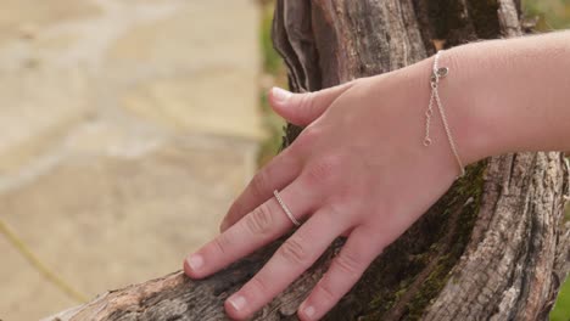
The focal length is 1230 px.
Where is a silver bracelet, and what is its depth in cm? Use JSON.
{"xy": [441, 110], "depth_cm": 57.7}
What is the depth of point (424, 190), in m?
0.58
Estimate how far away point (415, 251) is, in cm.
61.2
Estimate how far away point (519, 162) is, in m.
0.61
